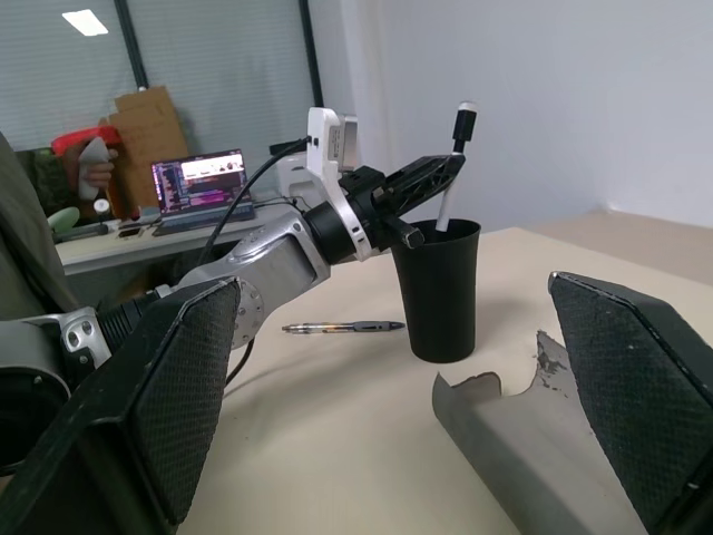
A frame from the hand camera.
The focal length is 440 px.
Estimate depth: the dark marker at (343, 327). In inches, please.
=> 19.1 in
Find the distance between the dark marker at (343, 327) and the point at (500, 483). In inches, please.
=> 10.2 in
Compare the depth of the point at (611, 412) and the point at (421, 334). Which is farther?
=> The point at (421, 334)
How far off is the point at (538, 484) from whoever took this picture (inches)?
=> 8.7 in
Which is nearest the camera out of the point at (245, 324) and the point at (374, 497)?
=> The point at (374, 497)
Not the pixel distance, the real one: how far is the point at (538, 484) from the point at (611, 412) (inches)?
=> 6.8 in
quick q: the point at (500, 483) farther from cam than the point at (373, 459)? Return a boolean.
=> False
